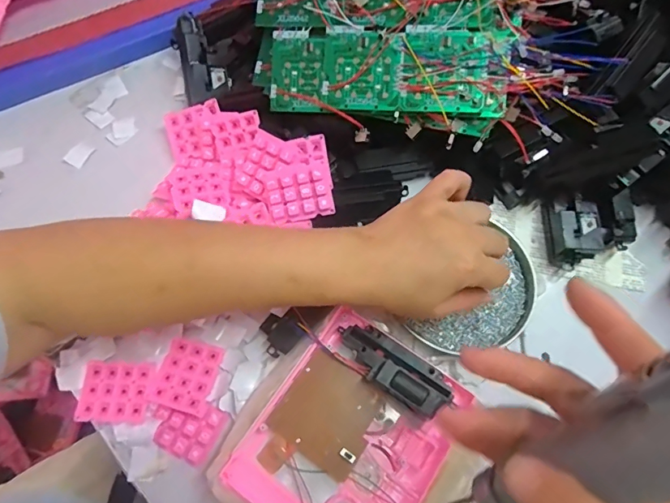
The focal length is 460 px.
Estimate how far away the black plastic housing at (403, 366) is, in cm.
35.4
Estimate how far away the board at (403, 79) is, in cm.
42.0
